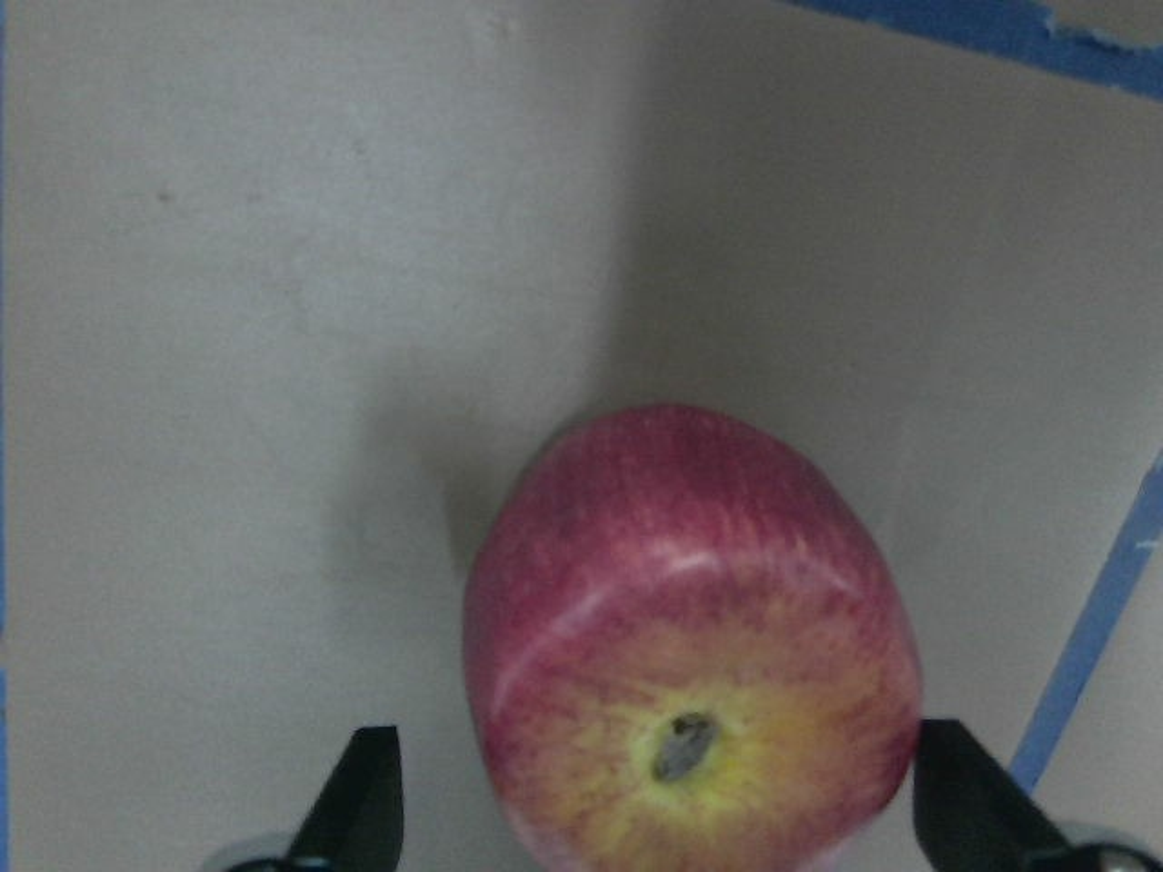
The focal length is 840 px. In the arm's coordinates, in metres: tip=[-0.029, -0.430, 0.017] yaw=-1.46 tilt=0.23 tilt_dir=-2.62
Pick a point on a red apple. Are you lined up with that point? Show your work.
Red apple: pixel (693, 673)
Where the gripper would land: (630, 659)
Offset right in the picture ≈ 0.000 m
Offset up in the picture ≈ 0.039 m
Picture right, in the arm's axes = (cos(yaw), sin(yaw)) = (cos(-1.46), sin(-1.46)) = (0.111, -0.994)
Picture up, in the arm's axes = (-sin(yaw), cos(yaw)) = (0.994, 0.111)
Move = offset right × picture right + offset up × picture up = 0.000 × (0.111, -0.994) + 0.039 × (0.994, 0.111) = (0.039, 0.004) m
New position = tip + move = (-0.029, -0.430) + (0.039, 0.004) = (0.010, -0.426) m
Distance to move = √(0.039² + 0.004²) = 0.039 m
Lined up (within 0.02 m)? 0.039 ≥ 0.02, so no
